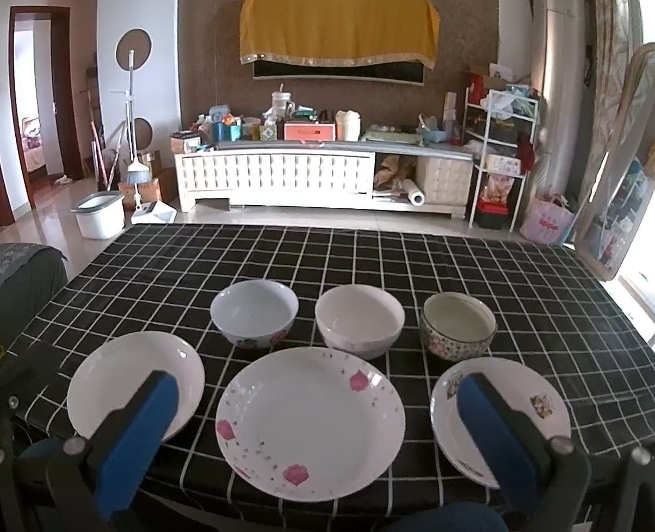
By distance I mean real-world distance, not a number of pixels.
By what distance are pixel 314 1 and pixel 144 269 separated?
1.895 metres

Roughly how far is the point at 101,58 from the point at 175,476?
271.2cm

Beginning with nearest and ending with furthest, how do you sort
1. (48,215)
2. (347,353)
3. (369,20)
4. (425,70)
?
(347,353) < (369,20) < (425,70) < (48,215)

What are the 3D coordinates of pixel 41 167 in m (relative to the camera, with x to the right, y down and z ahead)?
(-3.708, -1.333, 2.995)

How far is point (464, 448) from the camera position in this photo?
292mm

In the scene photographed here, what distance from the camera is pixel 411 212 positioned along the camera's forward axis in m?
1.990

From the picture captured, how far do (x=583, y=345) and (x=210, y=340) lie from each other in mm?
596

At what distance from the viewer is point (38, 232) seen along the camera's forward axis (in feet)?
5.835

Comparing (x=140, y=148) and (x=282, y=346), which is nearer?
(x=282, y=346)

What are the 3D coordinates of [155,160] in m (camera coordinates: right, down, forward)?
(-1.135, -0.712, 1.926)

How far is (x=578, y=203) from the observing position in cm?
168.8

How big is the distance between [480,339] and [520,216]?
6.060 feet

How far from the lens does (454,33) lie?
164.5 centimetres

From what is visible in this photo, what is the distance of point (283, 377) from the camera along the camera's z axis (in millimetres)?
364

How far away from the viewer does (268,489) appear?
0.780 feet

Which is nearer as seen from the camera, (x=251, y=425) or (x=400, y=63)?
(x=251, y=425)

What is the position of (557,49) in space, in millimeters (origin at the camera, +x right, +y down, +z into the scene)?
(1373, -1300, 1298)

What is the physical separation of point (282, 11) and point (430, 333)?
204.5cm

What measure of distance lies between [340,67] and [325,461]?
2037mm

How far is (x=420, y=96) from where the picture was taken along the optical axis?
187.7 centimetres

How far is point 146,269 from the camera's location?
0.584m

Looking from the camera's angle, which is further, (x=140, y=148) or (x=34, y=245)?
(x=140, y=148)

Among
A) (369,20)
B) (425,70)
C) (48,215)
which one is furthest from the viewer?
(48,215)
